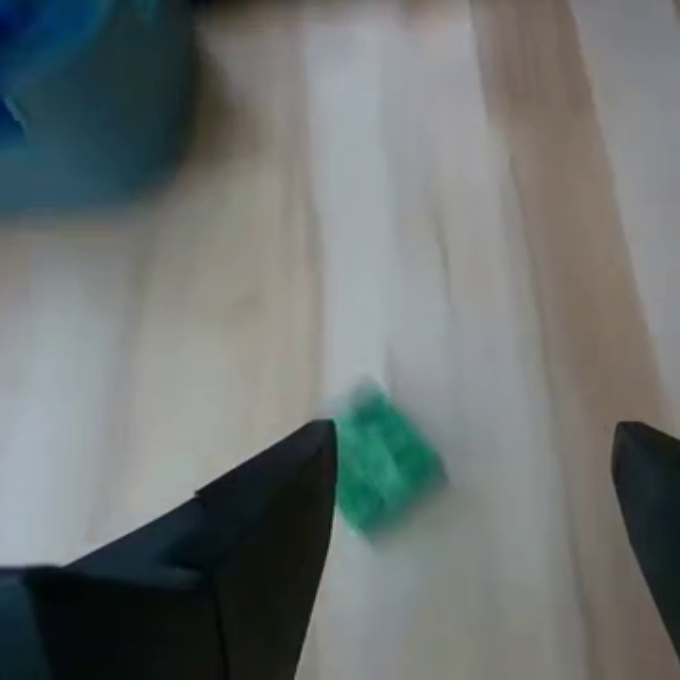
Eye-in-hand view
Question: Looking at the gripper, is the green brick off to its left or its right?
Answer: left

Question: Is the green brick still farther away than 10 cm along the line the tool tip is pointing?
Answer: no

